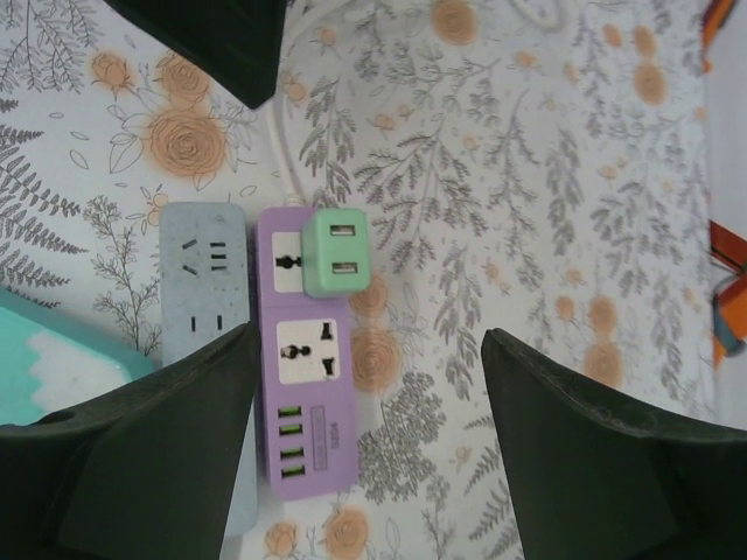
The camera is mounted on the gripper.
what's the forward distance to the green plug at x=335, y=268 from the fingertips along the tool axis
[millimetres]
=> 62 mm
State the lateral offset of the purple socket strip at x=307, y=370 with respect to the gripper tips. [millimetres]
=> left 36 mm
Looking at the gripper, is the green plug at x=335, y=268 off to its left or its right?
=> left
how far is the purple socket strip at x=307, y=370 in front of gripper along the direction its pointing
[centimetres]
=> 4.2 cm
